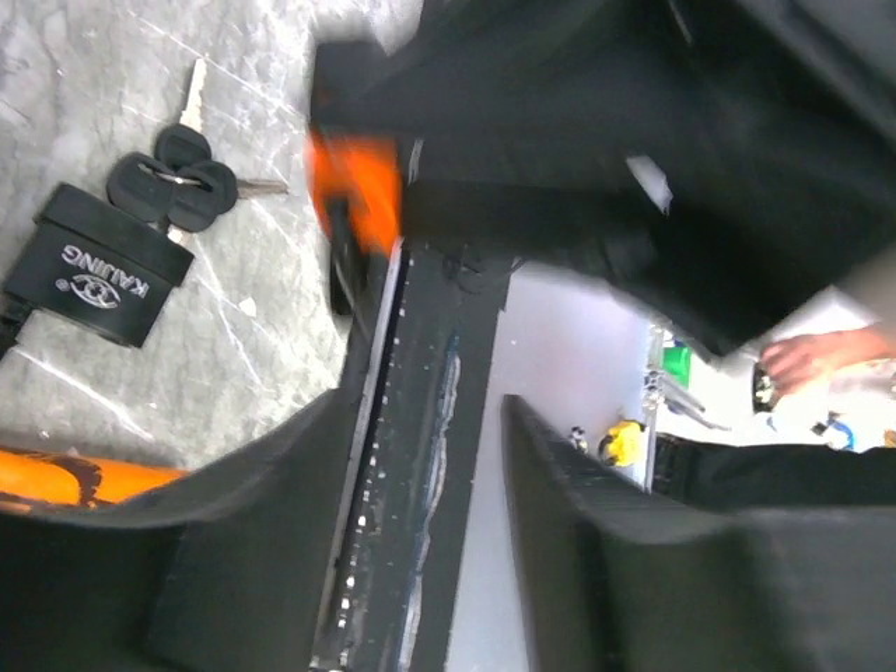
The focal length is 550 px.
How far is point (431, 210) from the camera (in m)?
0.16
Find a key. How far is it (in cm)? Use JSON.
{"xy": [137, 188], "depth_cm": 23.2}
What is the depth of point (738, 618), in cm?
3.3
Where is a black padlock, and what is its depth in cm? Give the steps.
Position in the image: (94, 266)
Edge pixels: (75, 321), (126, 213)
Span in the image = sqrt((126 - 75)**2 + (321 - 213)**2) = 119 px
Actual span ~ 4.7 cm
Depth = focal length * actual span / span in the image = 550 * 4.7 / 119 = 21.7 cm
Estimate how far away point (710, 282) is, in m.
0.15
